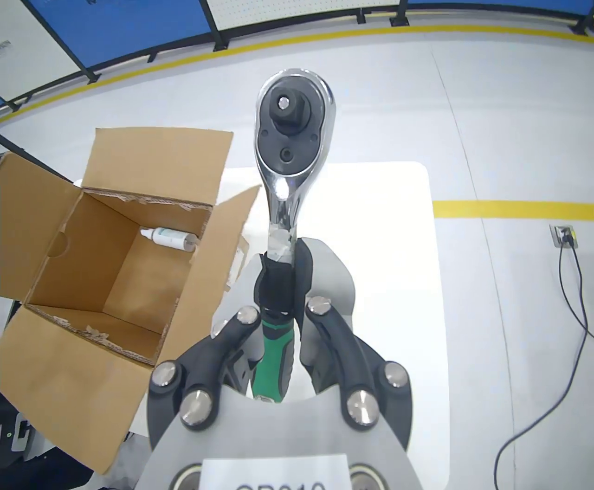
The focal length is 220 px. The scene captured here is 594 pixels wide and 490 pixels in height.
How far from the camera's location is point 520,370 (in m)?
0.771

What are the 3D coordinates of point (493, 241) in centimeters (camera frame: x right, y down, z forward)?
(93.0, -2.6, 97.0)

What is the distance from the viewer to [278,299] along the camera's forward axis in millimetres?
120

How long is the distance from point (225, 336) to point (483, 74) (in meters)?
2.183

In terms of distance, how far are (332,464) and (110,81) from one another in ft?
10.246

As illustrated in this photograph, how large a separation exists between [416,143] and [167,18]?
2.254 meters

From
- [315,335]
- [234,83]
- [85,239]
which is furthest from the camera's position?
[234,83]

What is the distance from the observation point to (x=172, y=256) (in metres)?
0.486

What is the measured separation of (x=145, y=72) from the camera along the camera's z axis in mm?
1965

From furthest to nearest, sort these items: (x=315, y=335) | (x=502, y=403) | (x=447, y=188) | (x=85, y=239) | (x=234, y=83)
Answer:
(x=234, y=83) > (x=447, y=188) > (x=502, y=403) > (x=85, y=239) > (x=315, y=335)

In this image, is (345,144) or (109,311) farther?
(345,144)

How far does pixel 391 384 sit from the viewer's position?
0.063 m

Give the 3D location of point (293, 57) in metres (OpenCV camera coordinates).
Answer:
(0.027, -1.499, 1.678)

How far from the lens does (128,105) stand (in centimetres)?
180.1

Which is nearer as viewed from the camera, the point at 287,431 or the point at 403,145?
the point at 287,431

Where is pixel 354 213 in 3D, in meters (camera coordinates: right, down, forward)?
(0.133, -0.067, 0.463)

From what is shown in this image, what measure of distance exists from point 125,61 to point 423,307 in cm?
317.0

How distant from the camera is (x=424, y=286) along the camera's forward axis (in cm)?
39.6

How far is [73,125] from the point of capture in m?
1.855

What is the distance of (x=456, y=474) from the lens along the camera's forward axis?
69.1 centimetres

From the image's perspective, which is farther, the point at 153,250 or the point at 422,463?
the point at 153,250

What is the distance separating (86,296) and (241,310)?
54.3 centimetres

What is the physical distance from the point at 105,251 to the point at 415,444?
676 millimetres
